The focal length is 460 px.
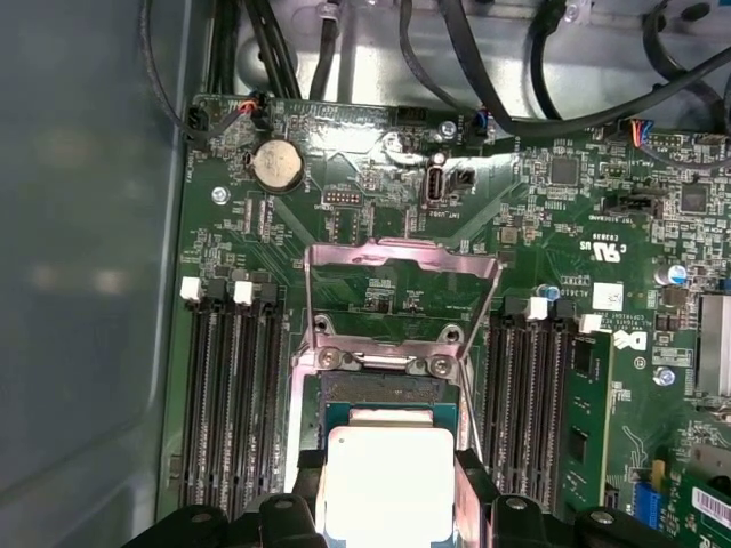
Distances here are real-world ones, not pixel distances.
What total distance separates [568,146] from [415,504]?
0.516 ft

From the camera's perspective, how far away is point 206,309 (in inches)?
7.21

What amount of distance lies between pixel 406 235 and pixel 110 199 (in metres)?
0.111

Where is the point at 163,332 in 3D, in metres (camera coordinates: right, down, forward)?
(-0.082, 0.022, 0.185)

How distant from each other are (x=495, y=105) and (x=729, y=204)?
12.1cm

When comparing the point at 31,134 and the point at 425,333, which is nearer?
the point at 31,134

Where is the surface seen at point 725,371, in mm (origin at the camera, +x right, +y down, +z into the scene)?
(147, 38, 181)

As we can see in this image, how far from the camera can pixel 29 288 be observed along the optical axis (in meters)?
0.108

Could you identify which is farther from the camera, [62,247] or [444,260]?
[444,260]

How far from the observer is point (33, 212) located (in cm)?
10.6

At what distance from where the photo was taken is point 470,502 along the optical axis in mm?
126

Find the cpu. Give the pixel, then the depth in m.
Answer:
[384,475], 0.149 m

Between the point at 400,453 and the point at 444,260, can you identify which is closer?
the point at 400,453

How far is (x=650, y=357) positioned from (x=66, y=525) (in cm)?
22.4

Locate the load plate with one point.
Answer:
(400, 287)

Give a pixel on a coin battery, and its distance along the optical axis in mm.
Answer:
[278,167], 187 mm

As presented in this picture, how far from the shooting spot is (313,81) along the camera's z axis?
208 mm

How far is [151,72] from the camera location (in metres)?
0.154

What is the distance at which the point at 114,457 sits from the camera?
0.158 metres

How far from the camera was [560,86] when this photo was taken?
20.9cm
